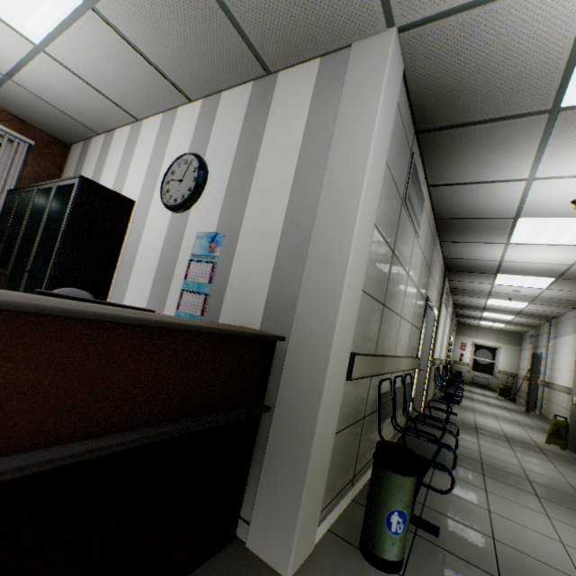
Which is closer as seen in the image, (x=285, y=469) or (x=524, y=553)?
(x=285, y=469)

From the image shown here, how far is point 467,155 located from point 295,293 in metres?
2.43

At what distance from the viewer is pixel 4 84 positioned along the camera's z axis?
339cm

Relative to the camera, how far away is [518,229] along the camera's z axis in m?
4.14

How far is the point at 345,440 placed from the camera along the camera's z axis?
6.86 ft

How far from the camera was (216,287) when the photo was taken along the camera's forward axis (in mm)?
2252

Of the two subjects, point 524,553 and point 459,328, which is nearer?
point 524,553

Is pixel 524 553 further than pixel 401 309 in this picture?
No

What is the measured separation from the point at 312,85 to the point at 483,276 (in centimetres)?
647

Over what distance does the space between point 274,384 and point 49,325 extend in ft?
4.11

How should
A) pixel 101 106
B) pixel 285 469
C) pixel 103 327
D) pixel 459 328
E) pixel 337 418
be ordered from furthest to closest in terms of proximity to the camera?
pixel 459 328
pixel 101 106
pixel 337 418
pixel 285 469
pixel 103 327

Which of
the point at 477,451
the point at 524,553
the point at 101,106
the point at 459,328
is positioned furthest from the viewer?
the point at 459,328

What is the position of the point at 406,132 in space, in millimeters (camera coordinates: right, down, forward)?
(1025, -1344, 2494)

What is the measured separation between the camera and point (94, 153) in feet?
13.3

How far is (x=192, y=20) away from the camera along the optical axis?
2.11 metres

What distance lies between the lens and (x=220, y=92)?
2.77 metres

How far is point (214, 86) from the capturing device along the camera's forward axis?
8.86 ft

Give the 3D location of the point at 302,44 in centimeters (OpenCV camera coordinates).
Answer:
(11, -178, 211)

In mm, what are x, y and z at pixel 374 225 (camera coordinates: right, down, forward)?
(626, -451, 2076)

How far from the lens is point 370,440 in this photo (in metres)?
2.72

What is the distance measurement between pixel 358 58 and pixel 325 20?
1.05 feet

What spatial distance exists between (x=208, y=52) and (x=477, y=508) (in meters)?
4.62

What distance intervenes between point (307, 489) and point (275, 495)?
202 mm
